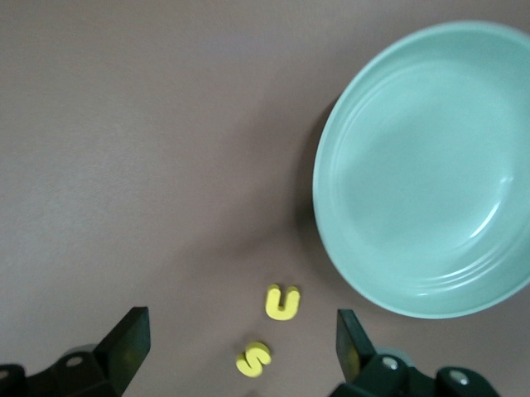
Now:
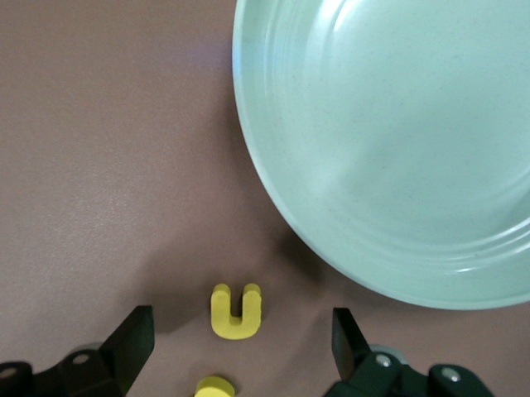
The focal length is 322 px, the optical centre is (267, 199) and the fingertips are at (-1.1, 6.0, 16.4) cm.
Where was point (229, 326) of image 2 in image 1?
[276, 311]
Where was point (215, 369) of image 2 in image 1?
[260, 338]
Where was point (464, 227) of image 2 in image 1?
[427, 267]
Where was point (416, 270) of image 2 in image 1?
[397, 291]
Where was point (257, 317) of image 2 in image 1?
[296, 307]
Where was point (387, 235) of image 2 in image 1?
[381, 267]
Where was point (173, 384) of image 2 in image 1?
[231, 344]
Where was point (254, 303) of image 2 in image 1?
[295, 299]
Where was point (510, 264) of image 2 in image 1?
[454, 293]
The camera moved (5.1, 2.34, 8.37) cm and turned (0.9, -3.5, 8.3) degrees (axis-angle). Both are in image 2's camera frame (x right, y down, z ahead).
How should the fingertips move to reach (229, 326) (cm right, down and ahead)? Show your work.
In image 1: (276, 311)
Lens distortion: small
Corrected for the turn = (276, 311) rotated by (-0.9, 3.5, -8.3) degrees = (312, 313)
Shift in x = 312 − 229 = 83 px
Pixels from centre = 312 − 267 = 45 px
Depth = (focal length × move right − pixels from centre × move ahead) / shift = (322 × 5.1 − 45 × 8.37) / 83 = (1642.2 − 376.65) / 83 = 1265.55 / 83 = 15.2 cm
Right of the camera = (x − centre x) × depth / focal length = (229 − 267) × 15.2 / 322 = -1.8 cm
Down from the camera = (y − centre y) × depth / focal length = (326 − 199) × 15.2 / 322 = 6.0 cm
From the fingertips = (right, down, depth) − fingertips = (-1.8, 6.0, 15.2) − (-1.1, 6.0, 16.4) = (-0.7, 0.0, -1.2) cm
Would closing now pinch that exact spot? yes
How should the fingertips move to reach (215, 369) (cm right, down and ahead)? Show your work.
In image 1: (260, 338)
Lens distortion: small
Corrected for the turn = (260, 338) rotated by (-0.9, 3.5, -8.3) degrees = (300, 342)
Shift in x = 300 − 215 = 85 px
Pixels from centre = 300 − 267 = 33 px
Depth = (focal length × move right − pixels from centre × move ahead) / shift = (322 × 5.1 − 33 × 8.37) / 85 = (1642.2 − 276.21) / 85 = 1365.99 / 85 = 16.1 cm
Right of the camera = (x − centre x) × depth / focal length = (215 − 267) × 16.1 / 322 = -2.6 cm
Down from the camera = (y − centre y) × depth / focal length = (369 − 199) × 16.1 / 322 = 8.5 cm
From the fingertips = (right, down, depth) − fingertips = (-2.6, 8.5, 16.1) − (-1.1, 6.0, 16.4) = (-1.5, 2.5, -0.3) cm
Would closing now pinch that exact spot? no
